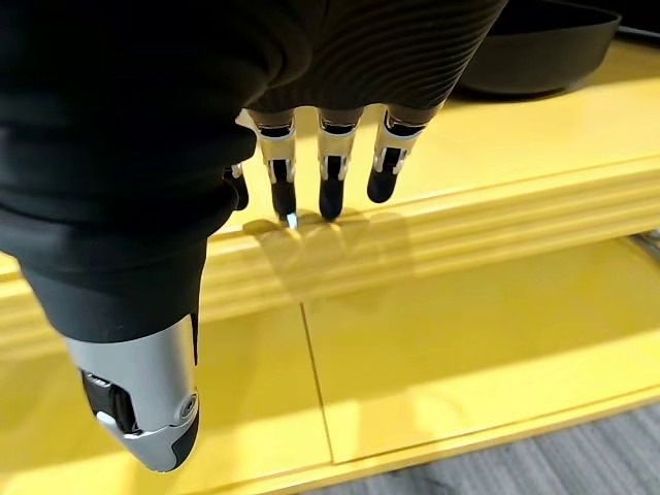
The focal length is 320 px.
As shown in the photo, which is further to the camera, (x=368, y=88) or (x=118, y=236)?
(x=368, y=88)

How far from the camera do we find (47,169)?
4.4 cm

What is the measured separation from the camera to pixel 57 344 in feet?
0.53

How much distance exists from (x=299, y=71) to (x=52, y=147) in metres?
0.04

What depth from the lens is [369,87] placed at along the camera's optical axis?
0.276 ft

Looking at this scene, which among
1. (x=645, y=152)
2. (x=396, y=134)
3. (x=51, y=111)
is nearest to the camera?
(x=51, y=111)

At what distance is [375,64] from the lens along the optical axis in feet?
0.25

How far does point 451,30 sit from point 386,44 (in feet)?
0.04

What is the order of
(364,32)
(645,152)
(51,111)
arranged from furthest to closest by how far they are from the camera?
(645,152) > (364,32) > (51,111)

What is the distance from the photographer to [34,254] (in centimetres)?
5.1

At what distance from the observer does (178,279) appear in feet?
0.21

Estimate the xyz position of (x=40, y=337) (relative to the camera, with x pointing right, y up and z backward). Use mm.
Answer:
(-129, -35, -153)

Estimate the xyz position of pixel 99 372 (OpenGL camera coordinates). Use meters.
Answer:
(-0.047, -0.024, -0.071)

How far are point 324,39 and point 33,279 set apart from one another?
0.07 meters

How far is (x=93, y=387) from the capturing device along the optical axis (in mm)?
74

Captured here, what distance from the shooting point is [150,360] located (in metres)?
0.07

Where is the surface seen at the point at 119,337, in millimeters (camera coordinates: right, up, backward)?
(-39, -15, -66)

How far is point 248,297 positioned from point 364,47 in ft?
0.40

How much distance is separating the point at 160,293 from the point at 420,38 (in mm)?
75

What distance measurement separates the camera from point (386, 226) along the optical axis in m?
0.16

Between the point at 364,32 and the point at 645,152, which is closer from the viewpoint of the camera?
the point at 364,32

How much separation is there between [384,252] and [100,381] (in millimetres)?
126

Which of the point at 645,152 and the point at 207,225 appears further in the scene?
the point at 645,152
